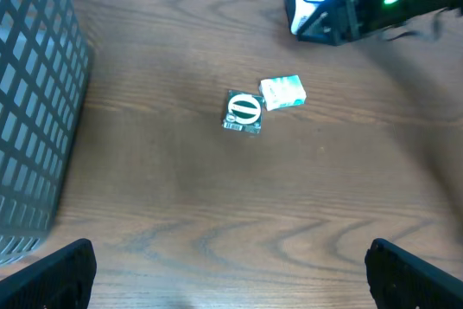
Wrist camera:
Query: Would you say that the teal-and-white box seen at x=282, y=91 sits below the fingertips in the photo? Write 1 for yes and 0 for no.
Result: 0.
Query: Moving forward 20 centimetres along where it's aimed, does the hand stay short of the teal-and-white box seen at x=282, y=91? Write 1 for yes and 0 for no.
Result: 1
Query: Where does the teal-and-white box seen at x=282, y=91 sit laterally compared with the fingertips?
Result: Right 3.7 inches.
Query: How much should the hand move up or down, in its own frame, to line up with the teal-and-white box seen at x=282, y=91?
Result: Down 1.7 inches.
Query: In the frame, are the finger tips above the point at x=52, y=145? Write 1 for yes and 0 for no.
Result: 0.
